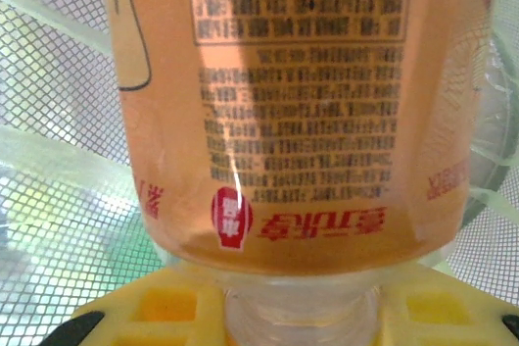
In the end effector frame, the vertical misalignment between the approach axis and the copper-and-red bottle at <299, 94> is 5.2 centimetres up.
